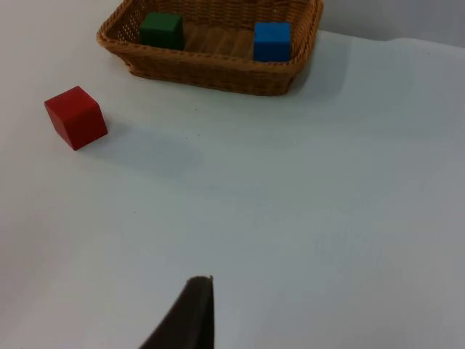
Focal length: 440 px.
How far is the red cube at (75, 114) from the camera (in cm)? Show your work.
Real size ≈ 6.7 cm
Opposite edges: (64, 92), (89, 142)
Apparent size = sqrt((89 - 64)^2 + (142 - 92)^2) = 56 px
Distance = focal length * real size / apparent size = 440 * 6.7 / 56 = 52.6 cm
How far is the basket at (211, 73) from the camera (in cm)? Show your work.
Real size ≈ 27.5 cm
Opposite edges: (104, 47), (312, 47)
Apparent size = 312 - 104 = 208 px
Distance = focal length * real size / apparent size = 440 * 27.5 / 208 = 58.2 cm
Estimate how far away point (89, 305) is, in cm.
41.9
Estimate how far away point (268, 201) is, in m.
0.496
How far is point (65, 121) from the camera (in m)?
0.522
